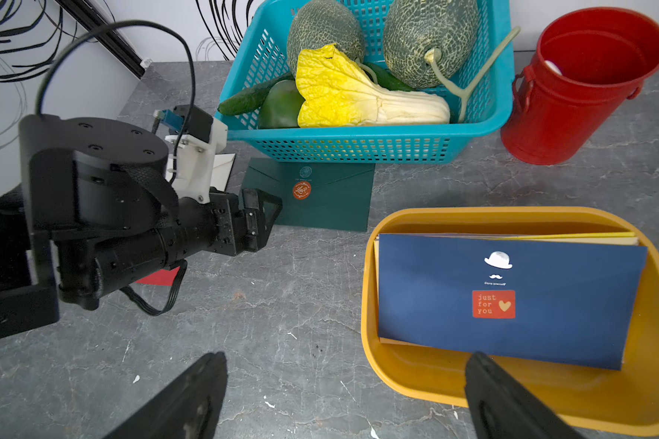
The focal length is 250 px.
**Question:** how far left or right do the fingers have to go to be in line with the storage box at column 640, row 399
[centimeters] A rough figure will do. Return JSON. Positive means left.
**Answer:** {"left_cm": -24}

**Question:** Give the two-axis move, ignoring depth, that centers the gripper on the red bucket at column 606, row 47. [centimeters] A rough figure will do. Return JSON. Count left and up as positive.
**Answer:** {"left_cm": -27, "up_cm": 12}

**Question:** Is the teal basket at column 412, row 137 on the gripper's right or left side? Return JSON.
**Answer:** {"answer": "right"}

